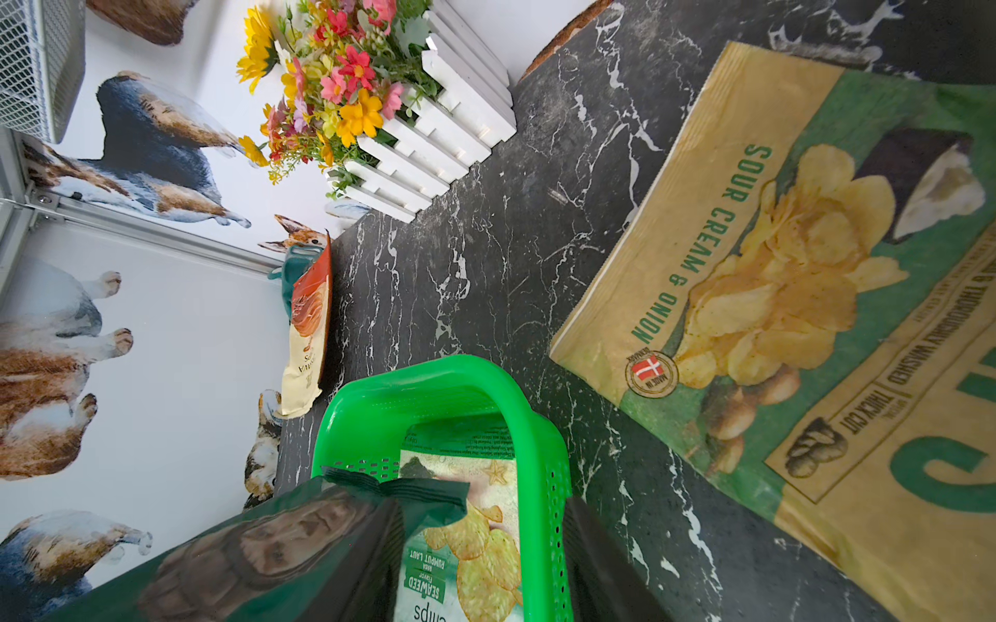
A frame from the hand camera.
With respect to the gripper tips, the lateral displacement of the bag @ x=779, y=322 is 0.15 meters to the right.
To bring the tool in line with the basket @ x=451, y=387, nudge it left.
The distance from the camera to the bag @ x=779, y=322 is 0.18 meters.
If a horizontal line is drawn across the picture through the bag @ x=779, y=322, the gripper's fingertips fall below it.
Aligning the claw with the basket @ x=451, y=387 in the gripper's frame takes 0.03 meters to the left and 0.07 meters down.
